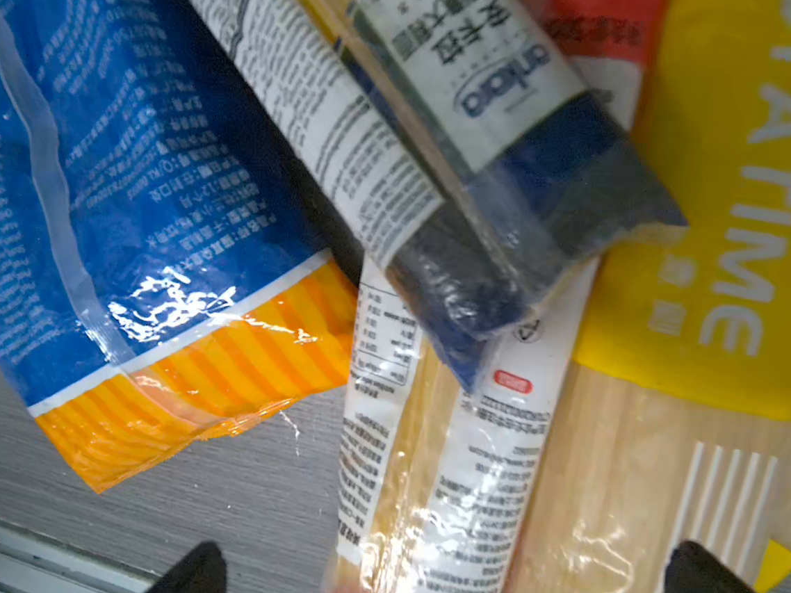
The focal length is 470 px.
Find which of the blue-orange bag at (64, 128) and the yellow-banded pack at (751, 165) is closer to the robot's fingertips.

The yellow-banded pack

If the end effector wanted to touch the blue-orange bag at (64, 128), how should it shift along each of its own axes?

Left by 5.5 inches, up by 2.4 inches, forward by 4.8 inches

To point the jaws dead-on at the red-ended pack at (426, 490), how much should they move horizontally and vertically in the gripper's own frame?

Left by 0.3 inches, down by 1.6 inches

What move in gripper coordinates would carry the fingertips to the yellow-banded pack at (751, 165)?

Right by 3.3 inches, up by 2.4 inches, forward by 2.6 inches

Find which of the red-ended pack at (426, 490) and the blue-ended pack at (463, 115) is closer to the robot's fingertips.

The red-ended pack

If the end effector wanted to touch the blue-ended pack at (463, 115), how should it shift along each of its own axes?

Right by 0.2 inches, up by 2.9 inches, forward by 2.6 inches

